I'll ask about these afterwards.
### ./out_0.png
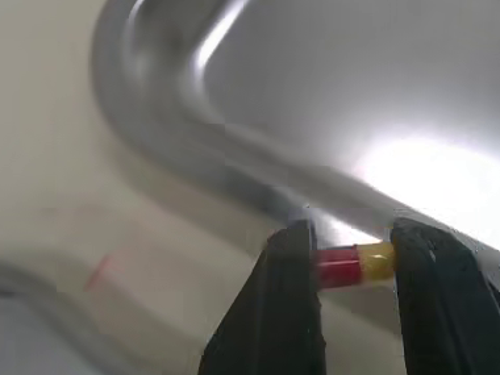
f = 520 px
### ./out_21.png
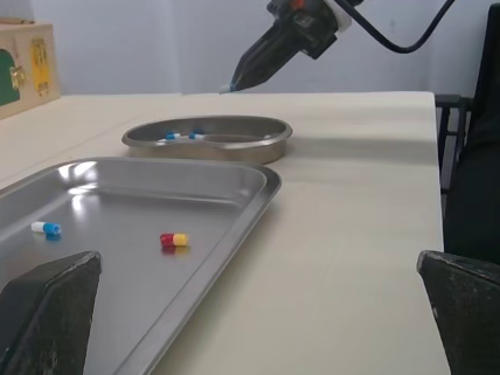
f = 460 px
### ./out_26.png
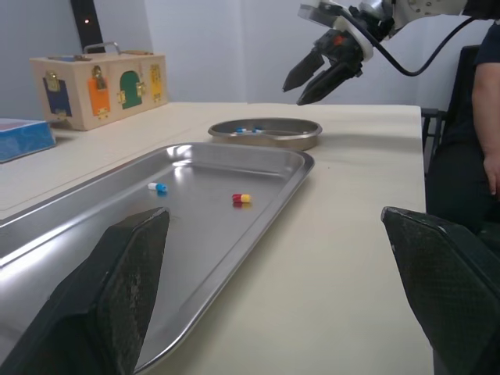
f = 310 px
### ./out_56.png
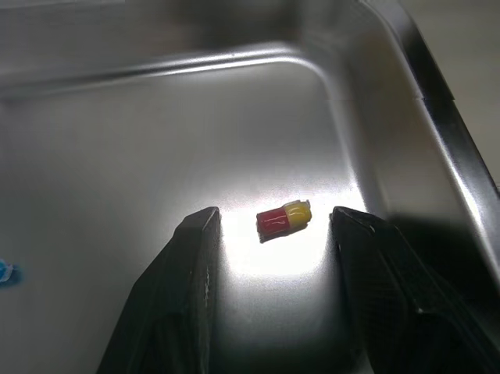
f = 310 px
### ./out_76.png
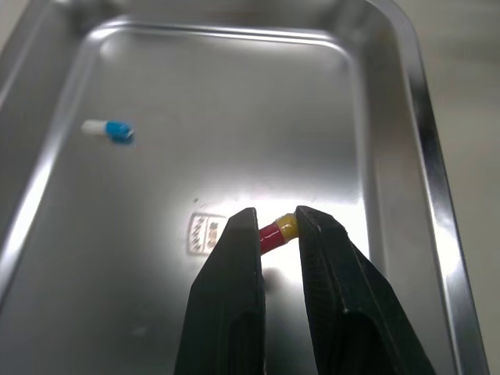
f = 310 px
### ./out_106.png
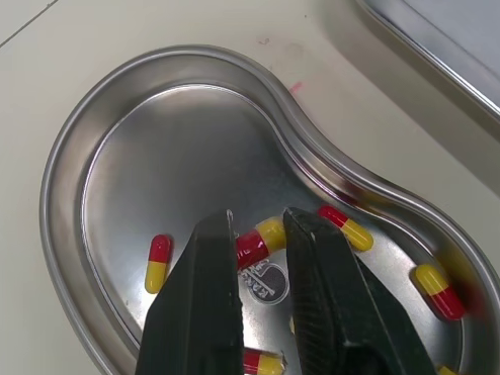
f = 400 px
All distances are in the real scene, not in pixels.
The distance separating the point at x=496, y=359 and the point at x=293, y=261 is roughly 7.8 cm.
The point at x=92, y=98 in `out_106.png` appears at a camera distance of 15.8 cm.
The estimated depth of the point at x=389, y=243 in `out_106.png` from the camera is 14.0 cm.
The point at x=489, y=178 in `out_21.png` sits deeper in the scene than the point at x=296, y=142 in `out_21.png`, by 43.1 cm.
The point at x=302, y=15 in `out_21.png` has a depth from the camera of 40.9 cm.
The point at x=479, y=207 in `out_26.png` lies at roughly 85.4 cm from the camera.
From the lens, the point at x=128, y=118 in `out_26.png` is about 71.4 cm away.
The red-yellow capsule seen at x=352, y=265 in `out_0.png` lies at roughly 9.2 cm from the camera.
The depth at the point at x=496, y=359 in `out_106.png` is 12.2 cm.
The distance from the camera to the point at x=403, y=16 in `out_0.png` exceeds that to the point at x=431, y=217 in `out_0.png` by 3.1 cm.
